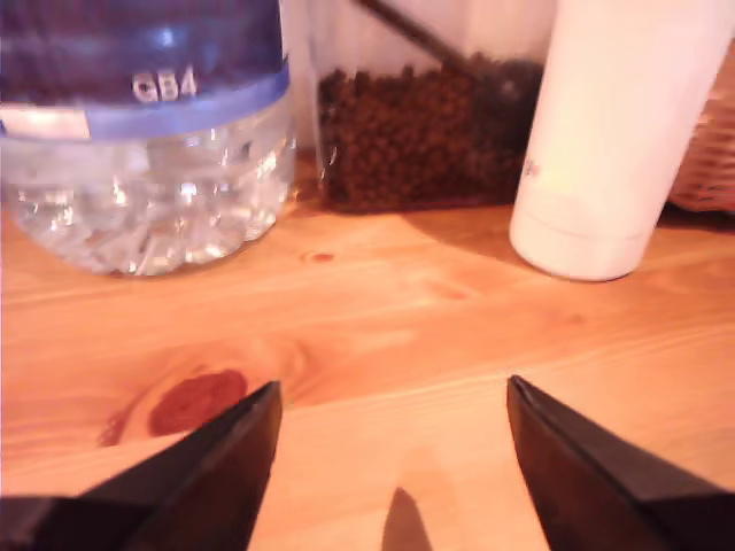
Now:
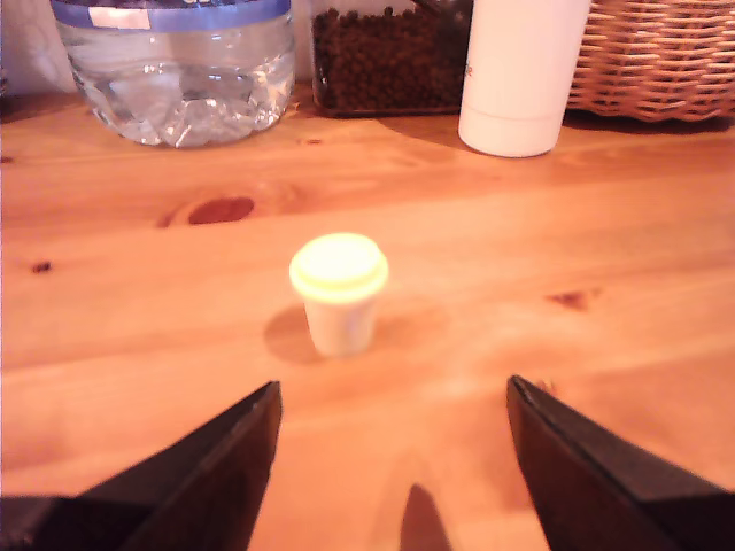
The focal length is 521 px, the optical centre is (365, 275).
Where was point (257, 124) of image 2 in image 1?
[247, 239]
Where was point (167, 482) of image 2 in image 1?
on the gripper
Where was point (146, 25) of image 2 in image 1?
[84, 133]
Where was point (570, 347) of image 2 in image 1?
out of view
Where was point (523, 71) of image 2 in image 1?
[614, 181]
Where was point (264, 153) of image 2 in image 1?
[258, 280]
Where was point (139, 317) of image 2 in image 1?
out of view
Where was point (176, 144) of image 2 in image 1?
[136, 273]
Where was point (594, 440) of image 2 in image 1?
on the gripper
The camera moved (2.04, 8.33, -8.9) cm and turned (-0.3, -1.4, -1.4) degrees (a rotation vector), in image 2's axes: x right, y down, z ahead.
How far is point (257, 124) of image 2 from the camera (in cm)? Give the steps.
Same point in image 1: (247, 239)
Lens distortion: small
Corrected for the turn = (247, 239) rotated by (0.3, 1.4, 1.4) degrees = (261, 234)
Parallax in y = 234 - 124 = 110 px
Pixels from centre = 234 - 275 = -41 px
Depth = (focal length × move down - pixels from centre × move ahead) / parallax = (521 × 8.33 - (-41) × (-8.9)) / 110 = (4339.93 - 364.9) / 110 = 3975.03 / 110 = 36.1 cm
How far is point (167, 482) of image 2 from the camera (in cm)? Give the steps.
Same point in image 1: it moves with the camera, so can't triangulate
Depth ≈ 8.6 cm
